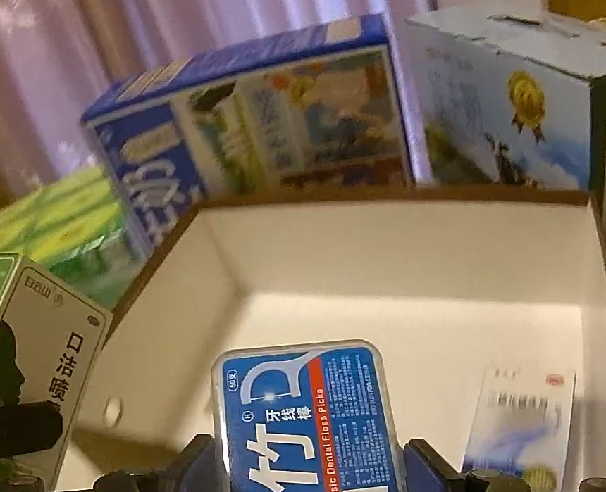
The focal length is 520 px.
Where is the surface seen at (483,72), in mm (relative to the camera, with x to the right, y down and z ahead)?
(153, -154, 424)

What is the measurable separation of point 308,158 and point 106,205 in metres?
0.263

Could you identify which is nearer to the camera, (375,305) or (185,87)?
(185,87)

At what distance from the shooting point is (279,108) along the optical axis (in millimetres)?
430

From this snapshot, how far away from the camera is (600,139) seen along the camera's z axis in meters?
0.329

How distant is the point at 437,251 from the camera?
42.6 cm

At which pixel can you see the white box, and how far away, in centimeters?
(417, 272), 44.5 centimeters

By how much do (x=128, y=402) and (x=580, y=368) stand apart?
13.89 inches

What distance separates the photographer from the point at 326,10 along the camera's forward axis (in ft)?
4.106

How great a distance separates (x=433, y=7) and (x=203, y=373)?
3.705ft

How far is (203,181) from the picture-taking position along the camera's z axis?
1.571ft

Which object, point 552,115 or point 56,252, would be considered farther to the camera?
point 56,252

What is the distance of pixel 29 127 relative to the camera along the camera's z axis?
1.492m

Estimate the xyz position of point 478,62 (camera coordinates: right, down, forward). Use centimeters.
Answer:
(15.0, -16.4, 42.5)

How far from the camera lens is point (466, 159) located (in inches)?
20.80

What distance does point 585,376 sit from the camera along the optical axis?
0.345 metres

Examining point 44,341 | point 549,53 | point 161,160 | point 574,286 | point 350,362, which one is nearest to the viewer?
point 350,362

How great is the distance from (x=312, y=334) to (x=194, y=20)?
115.8cm
